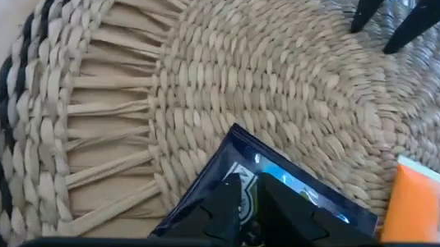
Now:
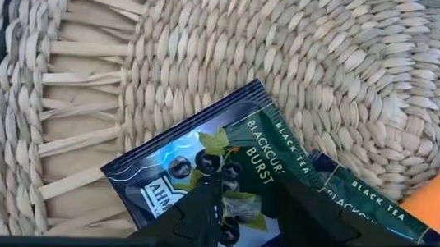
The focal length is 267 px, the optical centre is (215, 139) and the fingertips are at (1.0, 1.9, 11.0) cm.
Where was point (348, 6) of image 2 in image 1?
[315, 46]
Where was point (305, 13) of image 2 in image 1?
[289, 51]
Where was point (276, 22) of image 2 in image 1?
[271, 57]
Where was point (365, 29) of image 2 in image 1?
[332, 61]
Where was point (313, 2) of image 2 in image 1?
[292, 44]
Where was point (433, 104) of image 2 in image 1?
[393, 108]
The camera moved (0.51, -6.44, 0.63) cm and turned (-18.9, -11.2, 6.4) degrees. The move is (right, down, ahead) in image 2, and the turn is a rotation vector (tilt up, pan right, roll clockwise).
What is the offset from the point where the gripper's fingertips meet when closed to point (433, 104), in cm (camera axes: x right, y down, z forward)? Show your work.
Match in image 1: (393, 108)
Lens distortion: small
Without the rotation = (393, 108) rotated by (18.9, 11.2, -6.4) degrees = (501, -36)
Disparity in y = -36 − 104 = -140 px
Pixels from centre = -36 − 139 = -175 px
Depth = (focal length × move down − pixels from centre × move ahead) ÷ disparity = (267 × (-6.44) − (-175) × 0.63) ÷ (-140) = (-1719.48 − (-110.25)) ÷ (-140) = -1609.23 ÷ (-140) = 11.5 cm
Right of the camera = (x − centre x) × depth ÷ focal length = (433 − 215) × 11.5 ÷ 267 = 9.4 cm
Down from the camera = (y − centre y) × depth ÷ focal length = (104 − 139) × 11.5 ÷ 267 = -1.5 cm
From the fingertips = (right, down, depth) − fingertips = (9.4, -1.5, 11.5) − (1.0, 1.9, 11.0) = (8.4, -3.4, 0.5) cm
Between the fingers? no
